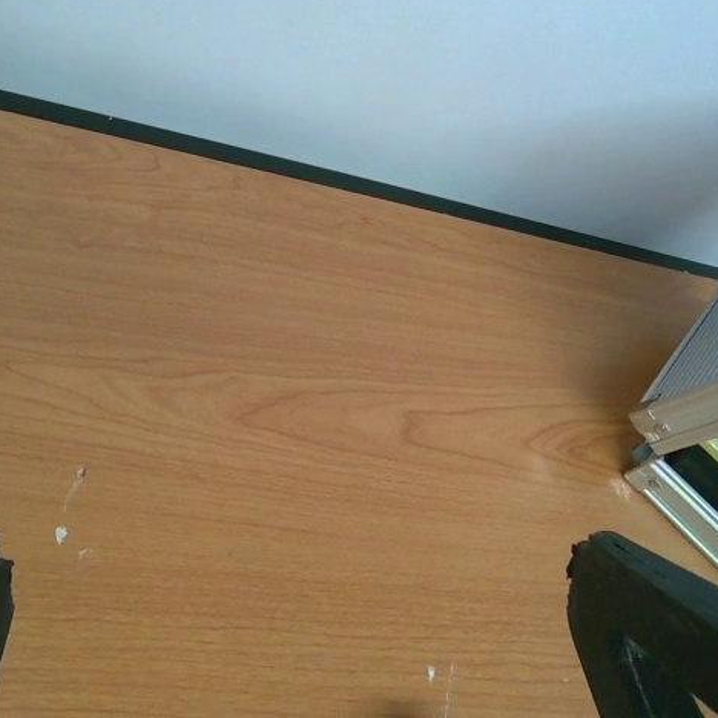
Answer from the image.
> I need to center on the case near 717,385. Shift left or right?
Right
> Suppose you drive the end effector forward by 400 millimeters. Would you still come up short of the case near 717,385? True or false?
False
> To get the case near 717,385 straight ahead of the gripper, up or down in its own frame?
Down
